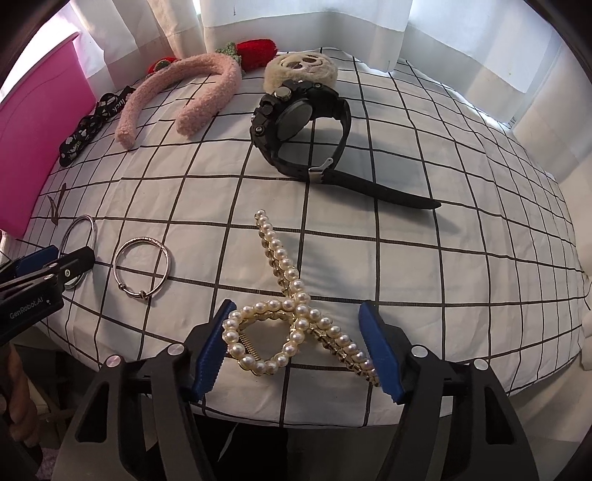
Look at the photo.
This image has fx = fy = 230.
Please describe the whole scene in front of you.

A table covered with a white cloth with a black grid pattern holds a pearl-covered hair clip, a black wristwatch, a fuzzy pink headband, metal rings and some other small accessories. A bright pink container stands at the left, and pale curtains hang behind the table. Dark gripper fingers with blue pads reach in from the bottom, on either side of the pearl piece, and part of another gripper shows at the left edge.

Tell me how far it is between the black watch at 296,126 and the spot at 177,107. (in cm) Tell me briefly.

Looks like 15.6 centimeters.

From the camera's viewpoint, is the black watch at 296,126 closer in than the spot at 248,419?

No.

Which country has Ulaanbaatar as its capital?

Ulaanbaatar is the capital of Mongolia.

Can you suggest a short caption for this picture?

Accessories on a checked tablecloth

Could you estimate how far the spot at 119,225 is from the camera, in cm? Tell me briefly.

Somewhere near 14.2 centimeters.

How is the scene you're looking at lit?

Bright light through the curtains behind

